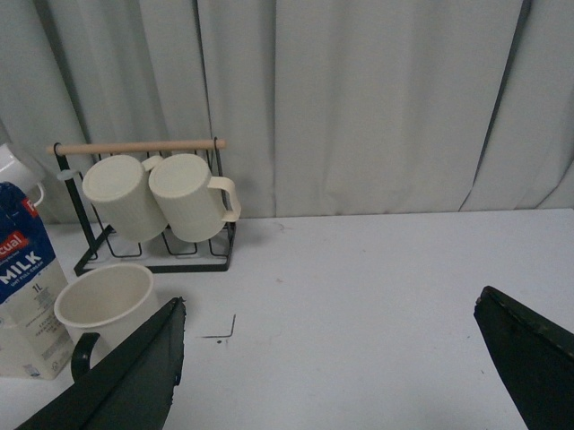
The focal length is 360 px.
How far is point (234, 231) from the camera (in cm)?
62.0
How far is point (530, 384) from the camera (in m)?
0.08
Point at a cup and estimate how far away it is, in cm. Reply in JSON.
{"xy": [184, 187], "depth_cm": 42.8}
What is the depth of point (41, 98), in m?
0.51
